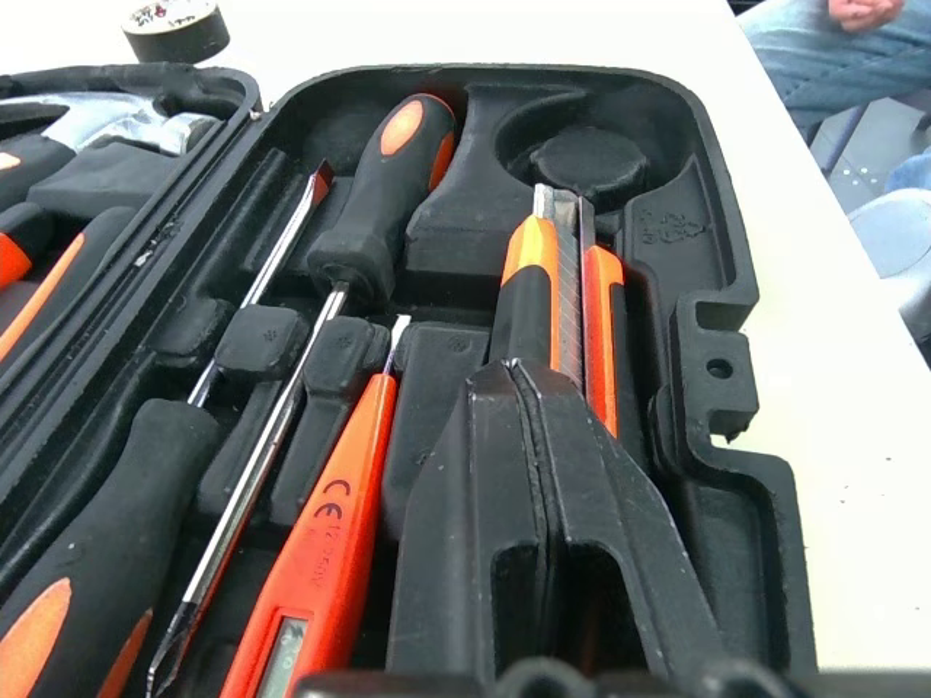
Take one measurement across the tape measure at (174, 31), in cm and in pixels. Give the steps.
Actual size ≈ 5.1 cm
Endpoints: (124, 31), (227, 31)
Size in pixels = 227 - 124 = 103 px
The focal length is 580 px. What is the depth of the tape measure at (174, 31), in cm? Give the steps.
Depth = focal length × actual size / size in pixels = 580 × 5.1 / 103 = 28.7 cm
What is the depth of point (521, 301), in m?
0.116
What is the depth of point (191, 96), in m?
0.216
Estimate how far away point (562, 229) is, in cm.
14.1
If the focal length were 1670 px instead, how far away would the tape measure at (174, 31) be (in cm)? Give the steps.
Depth = focal length × actual size / size in pixels = 1670 × 5.1 / 103 = 82.7 cm
